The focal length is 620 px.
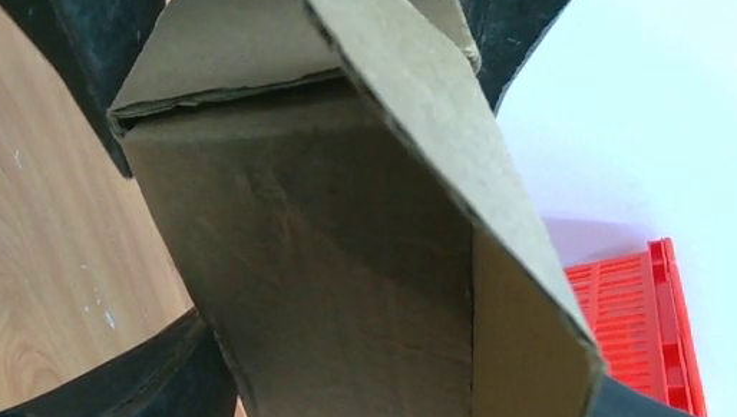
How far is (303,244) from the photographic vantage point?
0.299ft

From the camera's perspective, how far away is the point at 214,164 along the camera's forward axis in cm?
8.6

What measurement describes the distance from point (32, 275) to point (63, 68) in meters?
0.16

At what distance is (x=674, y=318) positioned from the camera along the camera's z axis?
50.3cm

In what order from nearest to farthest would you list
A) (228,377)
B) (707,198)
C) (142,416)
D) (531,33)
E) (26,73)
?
(142,416)
(531,33)
(228,377)
(26,73)
(707,198)

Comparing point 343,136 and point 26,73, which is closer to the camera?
point 343,136

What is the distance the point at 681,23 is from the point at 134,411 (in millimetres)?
669

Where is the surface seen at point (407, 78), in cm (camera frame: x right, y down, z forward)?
(0.4, -1.5, 7.0)

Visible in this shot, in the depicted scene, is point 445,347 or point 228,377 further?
point 228,377

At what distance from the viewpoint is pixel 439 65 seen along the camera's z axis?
7.9 centimetres

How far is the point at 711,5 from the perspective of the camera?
603mm

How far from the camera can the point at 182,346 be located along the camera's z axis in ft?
0.34

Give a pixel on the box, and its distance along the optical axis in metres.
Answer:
(352, 324), 0.098 metres

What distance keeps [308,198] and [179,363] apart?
0.118 feet

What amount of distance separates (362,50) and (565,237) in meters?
0.69

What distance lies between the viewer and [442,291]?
0.296 ft

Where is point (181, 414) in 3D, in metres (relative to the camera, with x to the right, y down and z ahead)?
(-0.029, 0.033, 0.095)

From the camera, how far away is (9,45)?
0.799 feet
